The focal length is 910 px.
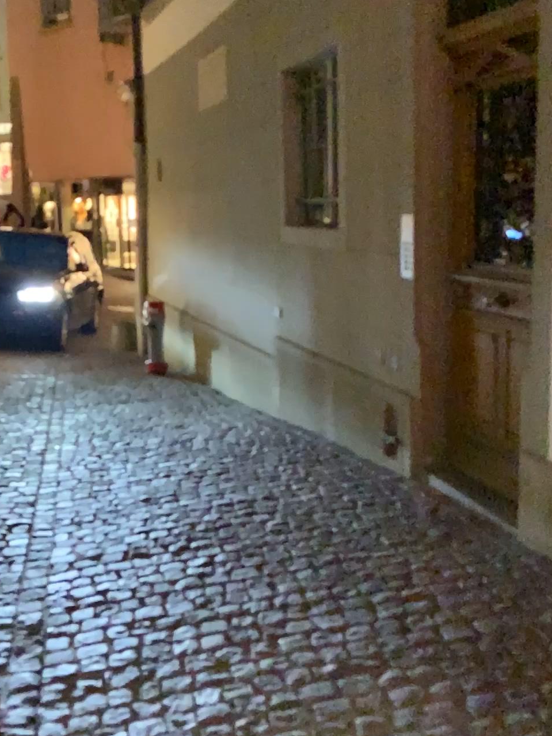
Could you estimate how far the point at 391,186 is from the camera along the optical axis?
4559mm

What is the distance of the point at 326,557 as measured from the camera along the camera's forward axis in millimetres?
3568

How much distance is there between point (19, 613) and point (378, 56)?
3.04 meters

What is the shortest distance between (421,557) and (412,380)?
1.18 metres

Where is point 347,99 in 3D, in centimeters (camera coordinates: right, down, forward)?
(37, -138, 472)

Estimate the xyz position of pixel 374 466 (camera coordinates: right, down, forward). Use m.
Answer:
(0.52, 0.53, 4.89)

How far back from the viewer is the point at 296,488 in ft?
14.9

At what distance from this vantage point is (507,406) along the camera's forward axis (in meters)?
3.95

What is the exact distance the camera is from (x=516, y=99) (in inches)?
147

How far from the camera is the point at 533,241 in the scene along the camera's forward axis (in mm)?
3260

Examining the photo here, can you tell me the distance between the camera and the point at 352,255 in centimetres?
501

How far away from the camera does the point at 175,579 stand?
136 inches

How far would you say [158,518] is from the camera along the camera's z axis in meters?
4.21

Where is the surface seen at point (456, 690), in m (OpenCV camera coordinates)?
(0.49, 0.87, 2.48)
